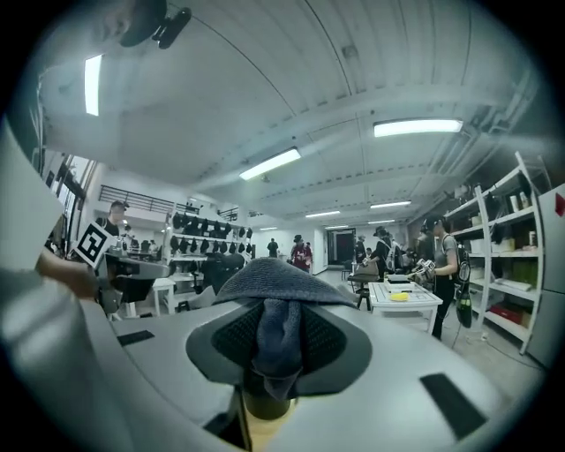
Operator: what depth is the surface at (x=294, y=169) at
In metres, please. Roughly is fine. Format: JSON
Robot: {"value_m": 2.7}
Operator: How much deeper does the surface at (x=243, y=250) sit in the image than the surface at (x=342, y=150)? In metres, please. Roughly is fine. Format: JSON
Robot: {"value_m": 1.3}
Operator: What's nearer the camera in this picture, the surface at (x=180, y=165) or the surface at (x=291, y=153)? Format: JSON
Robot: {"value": "surface at (x=291, y=153)"}
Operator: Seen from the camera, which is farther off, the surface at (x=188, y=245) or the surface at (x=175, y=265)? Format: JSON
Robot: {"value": "surface at (x=188, y=245)"}
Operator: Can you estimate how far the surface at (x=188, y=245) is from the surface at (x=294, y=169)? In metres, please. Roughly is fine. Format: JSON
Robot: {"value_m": 2.6}
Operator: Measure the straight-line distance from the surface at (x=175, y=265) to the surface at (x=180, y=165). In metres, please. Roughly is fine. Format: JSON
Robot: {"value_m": 2.1}
